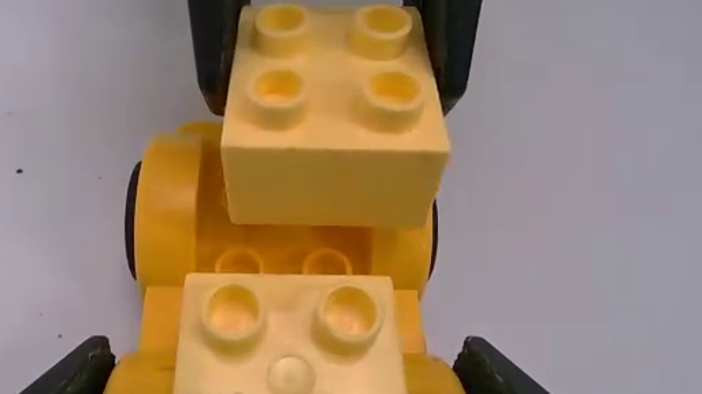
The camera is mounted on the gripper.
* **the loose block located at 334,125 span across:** 3.3 centimeters
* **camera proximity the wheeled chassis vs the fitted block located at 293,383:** the fitted block
